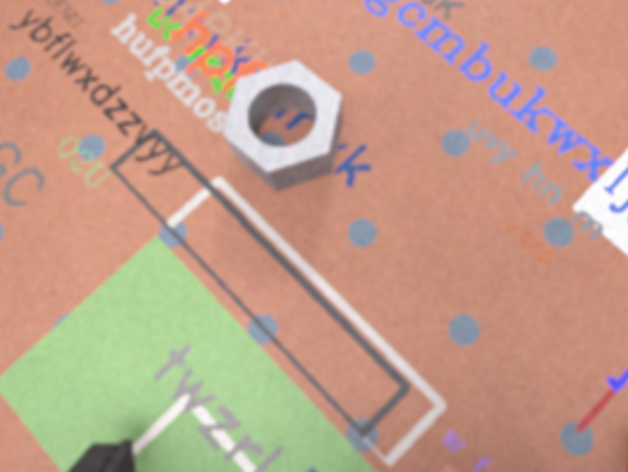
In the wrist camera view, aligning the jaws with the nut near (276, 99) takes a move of 2.5 cm left and 7.3 cm up.
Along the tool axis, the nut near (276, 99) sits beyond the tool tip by 4.5 cm.
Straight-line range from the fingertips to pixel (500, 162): 7.7 cm.
